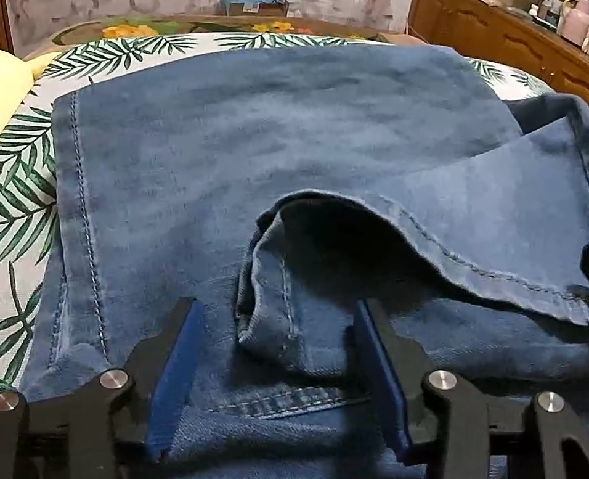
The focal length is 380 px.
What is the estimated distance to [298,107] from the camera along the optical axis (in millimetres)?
187

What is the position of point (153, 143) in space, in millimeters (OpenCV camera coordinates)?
(-65, -44, 164)

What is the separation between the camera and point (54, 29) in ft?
4.67

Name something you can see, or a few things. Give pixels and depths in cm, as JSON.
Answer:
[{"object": "blue denim pants", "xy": [261, 170], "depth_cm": 16.5}]

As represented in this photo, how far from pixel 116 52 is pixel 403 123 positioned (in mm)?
279

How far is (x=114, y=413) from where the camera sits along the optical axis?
65 millimetres

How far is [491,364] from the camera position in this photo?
112 millimetres

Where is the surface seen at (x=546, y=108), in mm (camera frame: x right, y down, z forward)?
(159, -78, 190)

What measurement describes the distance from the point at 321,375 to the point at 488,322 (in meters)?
0.06

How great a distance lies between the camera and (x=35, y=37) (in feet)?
4.61

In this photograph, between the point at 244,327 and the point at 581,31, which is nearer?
the point at 244,327

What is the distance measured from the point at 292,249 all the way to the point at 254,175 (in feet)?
0.16

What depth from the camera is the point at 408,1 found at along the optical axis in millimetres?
1859

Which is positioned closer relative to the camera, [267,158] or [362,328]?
[362,328]

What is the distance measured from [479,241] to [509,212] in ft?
0.09

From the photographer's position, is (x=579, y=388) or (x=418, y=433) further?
(x=579, y=388)

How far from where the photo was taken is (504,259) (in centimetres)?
13.1

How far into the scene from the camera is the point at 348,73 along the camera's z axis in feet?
0.65
